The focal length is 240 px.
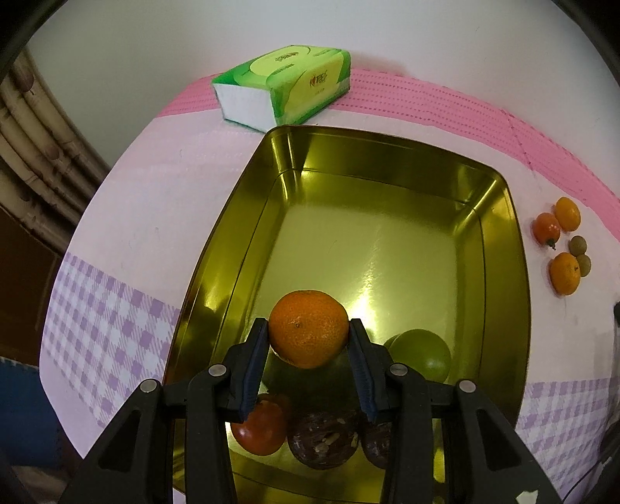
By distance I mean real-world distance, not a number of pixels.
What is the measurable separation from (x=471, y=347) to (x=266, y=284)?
0.472 ft

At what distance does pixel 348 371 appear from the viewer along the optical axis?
12.8cm

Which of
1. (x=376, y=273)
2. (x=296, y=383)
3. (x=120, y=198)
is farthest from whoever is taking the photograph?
(x=120, y=198)

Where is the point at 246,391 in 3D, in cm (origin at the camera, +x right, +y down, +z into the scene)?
(-2.1, 4.4, 7.1)

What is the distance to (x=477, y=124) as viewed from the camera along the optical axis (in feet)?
0.699

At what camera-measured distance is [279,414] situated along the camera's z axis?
0.351 ft

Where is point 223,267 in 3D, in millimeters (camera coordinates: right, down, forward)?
(-49, 2, 130)

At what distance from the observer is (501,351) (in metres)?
0.100

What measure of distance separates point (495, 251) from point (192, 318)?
194mm

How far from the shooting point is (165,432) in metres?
0.052

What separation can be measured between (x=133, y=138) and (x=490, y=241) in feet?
2.851

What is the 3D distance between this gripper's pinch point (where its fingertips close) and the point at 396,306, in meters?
0.056

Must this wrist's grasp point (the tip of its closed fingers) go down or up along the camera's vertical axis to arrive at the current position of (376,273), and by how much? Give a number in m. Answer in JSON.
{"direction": "up", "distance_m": 0.028}

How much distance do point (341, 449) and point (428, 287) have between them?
111 mm

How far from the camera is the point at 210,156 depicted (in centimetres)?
21.2

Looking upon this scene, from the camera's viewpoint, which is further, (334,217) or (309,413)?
(334,217)

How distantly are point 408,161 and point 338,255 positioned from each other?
0.085m

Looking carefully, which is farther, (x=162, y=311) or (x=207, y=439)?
(x=162, y=311)

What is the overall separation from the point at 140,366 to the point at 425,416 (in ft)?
0.604

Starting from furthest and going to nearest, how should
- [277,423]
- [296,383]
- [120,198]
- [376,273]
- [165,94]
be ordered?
[165,94], [120,198], [376,273], [296,383], [277,423]

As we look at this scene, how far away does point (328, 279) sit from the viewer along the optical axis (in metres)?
0.151

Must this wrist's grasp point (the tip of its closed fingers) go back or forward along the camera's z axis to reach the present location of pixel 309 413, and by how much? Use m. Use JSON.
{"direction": "back", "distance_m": 0.024}

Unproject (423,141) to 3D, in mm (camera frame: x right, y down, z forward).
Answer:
(117, -124, 200)

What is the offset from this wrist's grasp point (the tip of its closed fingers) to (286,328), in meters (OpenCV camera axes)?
(-0.010, -0.005, -0.023)

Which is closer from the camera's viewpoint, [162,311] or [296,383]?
[296,383]

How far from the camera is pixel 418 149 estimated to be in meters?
0.135

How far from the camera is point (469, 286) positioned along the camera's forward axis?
14.0cm
